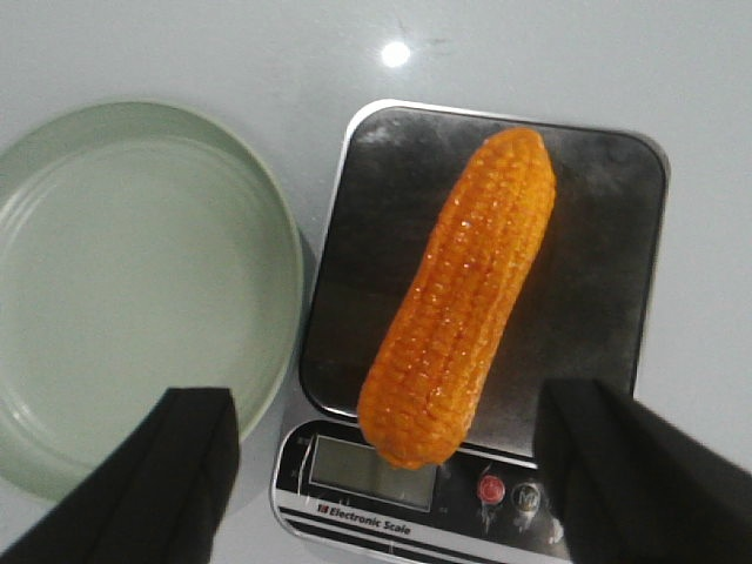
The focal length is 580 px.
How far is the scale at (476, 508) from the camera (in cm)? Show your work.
Actual span: about 13.4 cm
Edge pixels: (310, 309), (635, 369)
Apparent span = sqrt((635 - 310)^2 + (369 - 309)^2) = 330 px
Distance = focal length * actual span / apparent span = 580 * 13.4 / 330 = 23.6 cm
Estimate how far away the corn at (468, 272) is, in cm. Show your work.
Actual span: about 13.5 cm
Edge pixels: (392, 464), (527, 128)
Apparent span = sqrt((527 - 392)^2 + (464 - 128)^2) = 362 px
Distance = focal length * actual span / apparent span = 580 * 13.5 / 362 = 21.6 cm
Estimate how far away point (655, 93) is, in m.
0.280
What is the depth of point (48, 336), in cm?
29.8
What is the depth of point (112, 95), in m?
0.324
